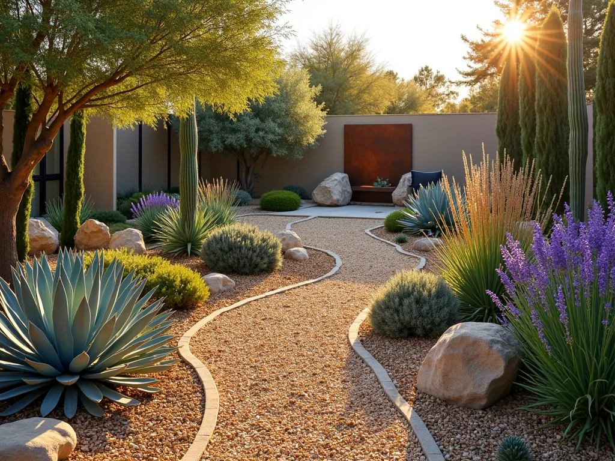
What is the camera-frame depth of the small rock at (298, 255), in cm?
803.1
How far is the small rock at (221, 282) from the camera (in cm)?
615.6
